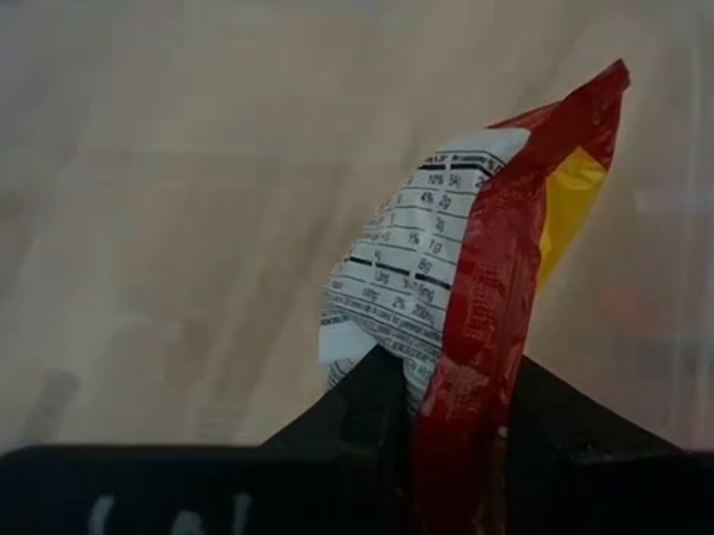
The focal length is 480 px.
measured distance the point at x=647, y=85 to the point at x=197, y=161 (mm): 210
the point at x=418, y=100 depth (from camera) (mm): 214
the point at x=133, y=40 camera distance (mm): 212
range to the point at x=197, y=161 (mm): 215
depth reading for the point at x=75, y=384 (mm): 221
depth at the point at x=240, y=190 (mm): 216
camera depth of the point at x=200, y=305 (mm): 219
